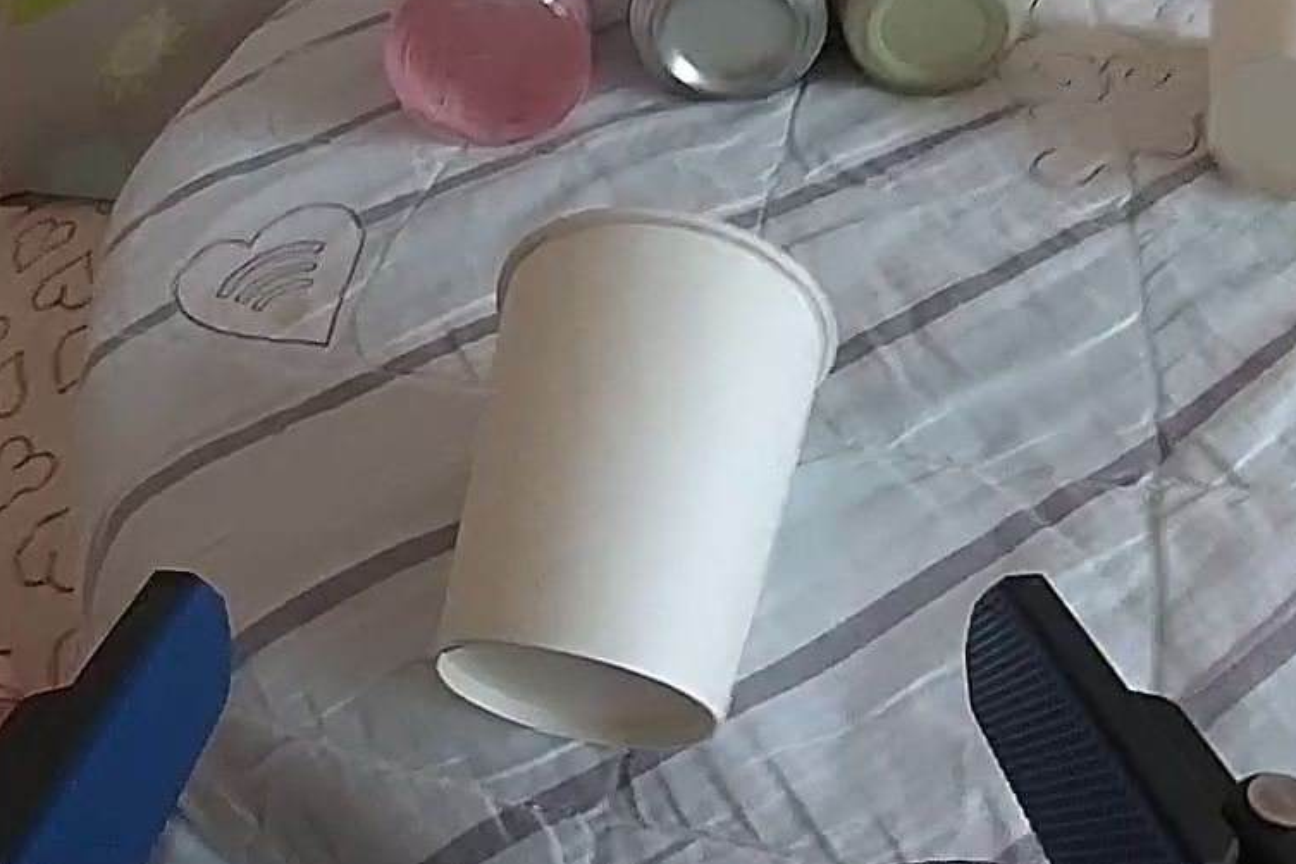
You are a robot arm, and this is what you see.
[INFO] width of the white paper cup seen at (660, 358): 5.6 cm
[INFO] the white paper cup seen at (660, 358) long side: 10.4 cm
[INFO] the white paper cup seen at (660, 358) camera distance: 18.8 cm
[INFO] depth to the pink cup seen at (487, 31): 32.2 cm
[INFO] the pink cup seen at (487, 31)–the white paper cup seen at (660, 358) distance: 17.0 cm
